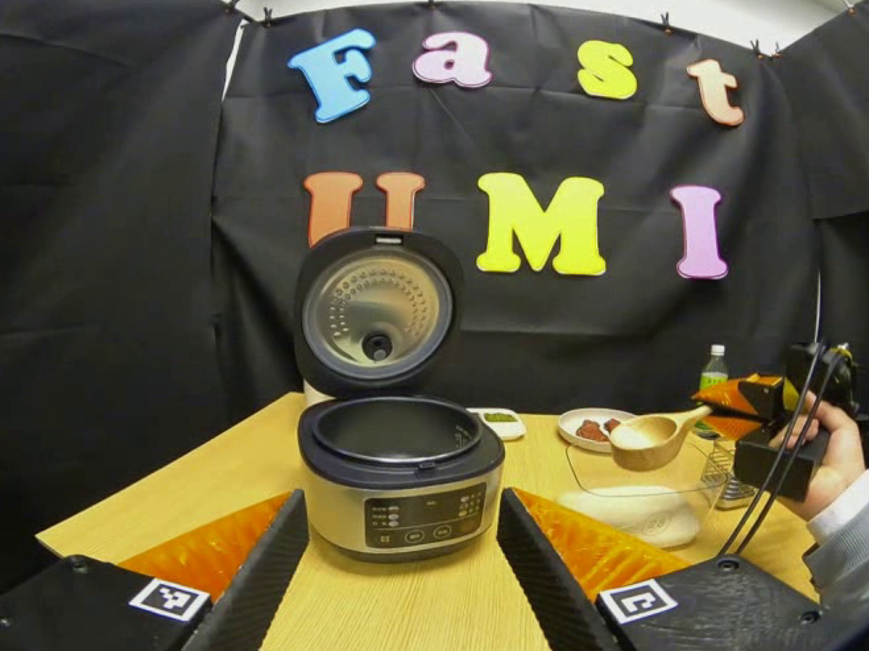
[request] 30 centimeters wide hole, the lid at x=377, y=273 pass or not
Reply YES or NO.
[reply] YES.
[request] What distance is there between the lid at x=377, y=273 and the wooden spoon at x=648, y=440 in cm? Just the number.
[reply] 38.8
